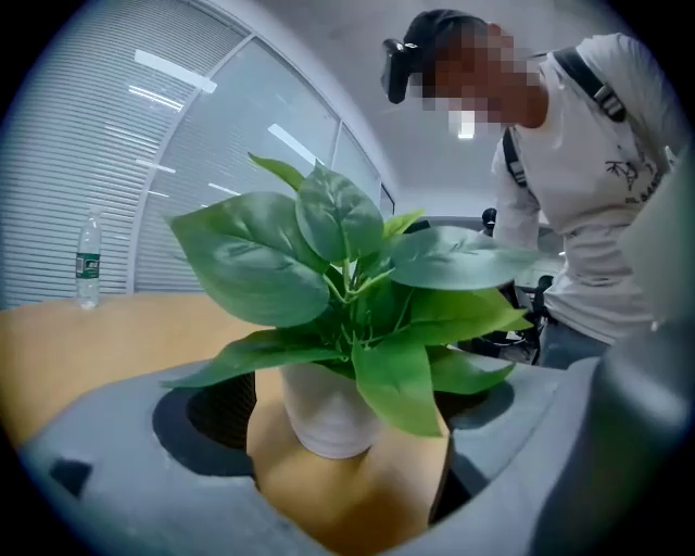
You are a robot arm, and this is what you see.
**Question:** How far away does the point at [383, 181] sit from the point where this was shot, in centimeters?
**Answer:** 245.3 centimeters

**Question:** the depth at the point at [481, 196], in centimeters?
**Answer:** 217.6 centimeters

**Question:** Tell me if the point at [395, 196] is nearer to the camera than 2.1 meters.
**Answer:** No

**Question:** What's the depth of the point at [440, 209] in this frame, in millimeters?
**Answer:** 2683 millimeters

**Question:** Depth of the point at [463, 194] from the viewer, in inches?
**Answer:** 93.7 inches

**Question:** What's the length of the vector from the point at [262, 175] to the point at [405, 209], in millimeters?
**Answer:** 2937 millimeters

